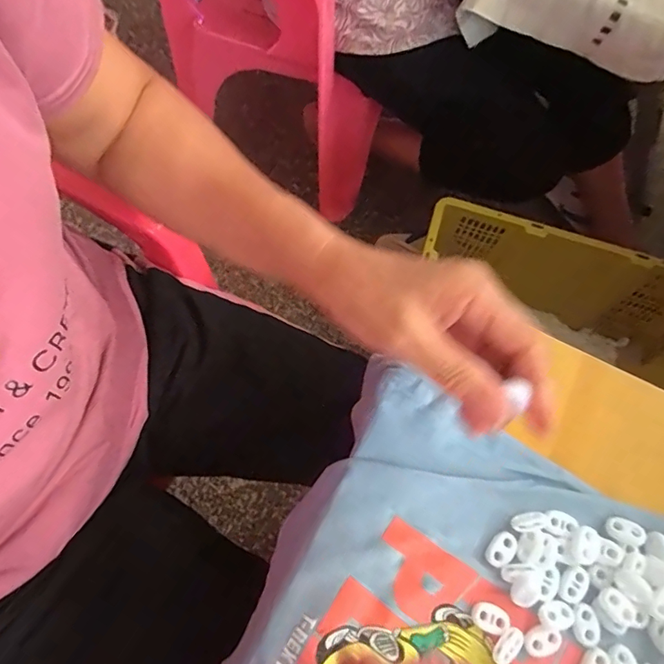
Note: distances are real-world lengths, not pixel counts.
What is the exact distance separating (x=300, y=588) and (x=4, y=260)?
242 millimetres

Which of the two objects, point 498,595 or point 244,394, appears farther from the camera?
point 244,394

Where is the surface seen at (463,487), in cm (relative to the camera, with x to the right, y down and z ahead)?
(8.5, 10.1, 31.6)

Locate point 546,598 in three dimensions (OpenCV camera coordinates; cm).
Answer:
(13.1, 16.3, 29.6)

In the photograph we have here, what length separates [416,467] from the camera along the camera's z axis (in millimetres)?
319

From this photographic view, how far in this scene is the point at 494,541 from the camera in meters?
0.307

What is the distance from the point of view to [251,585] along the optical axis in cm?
46.9

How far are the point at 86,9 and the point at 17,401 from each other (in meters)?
0.217

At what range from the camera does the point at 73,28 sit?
0.262 m

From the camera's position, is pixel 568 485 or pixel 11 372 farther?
pixel 568 485

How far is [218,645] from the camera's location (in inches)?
17.05

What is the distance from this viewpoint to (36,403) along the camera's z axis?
0.255m

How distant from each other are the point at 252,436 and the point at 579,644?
1.075 ft

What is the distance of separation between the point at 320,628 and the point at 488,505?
0.420ft

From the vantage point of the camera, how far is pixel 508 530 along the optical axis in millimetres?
309

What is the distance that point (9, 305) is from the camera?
22.4cm

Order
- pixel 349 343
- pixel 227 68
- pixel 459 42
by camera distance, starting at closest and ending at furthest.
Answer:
pixel 349 343, pixel 459 42, pixel 227 68

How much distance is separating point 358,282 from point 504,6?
20.14 inches

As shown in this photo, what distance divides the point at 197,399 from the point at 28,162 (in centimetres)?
32.0

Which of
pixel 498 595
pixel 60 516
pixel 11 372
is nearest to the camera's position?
pixel 11 372

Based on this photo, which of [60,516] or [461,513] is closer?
[461,513]

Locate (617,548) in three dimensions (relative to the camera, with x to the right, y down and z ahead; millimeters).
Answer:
(178, 135, 303)

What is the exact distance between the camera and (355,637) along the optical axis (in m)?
0.287
